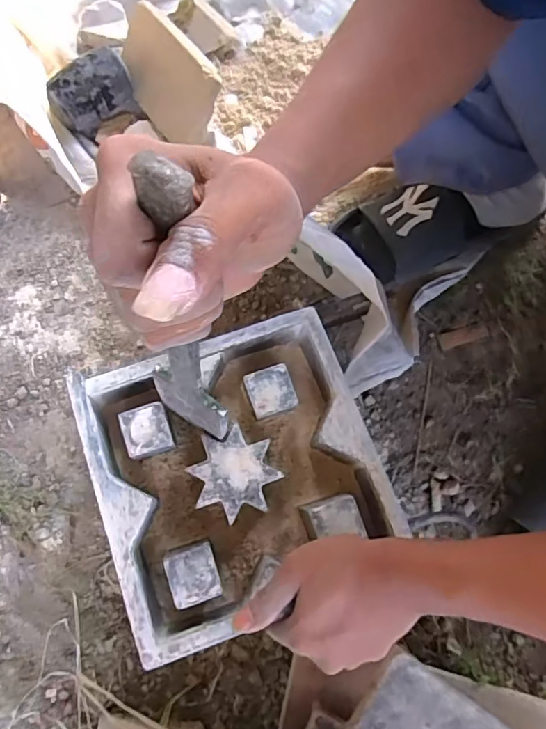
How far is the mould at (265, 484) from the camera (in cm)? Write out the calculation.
Edge pixels: (155, 355), (235, 637)
True span: about 25.5 cm
Span in pixels = sqrt((235 - 155)^2 + (637 - 355)^2) = 293 px
Focal length: about 520 px
Distance from the camera = focal length * true span / span in pixels = 520 * 25.5 / 293 = 45.3 cm
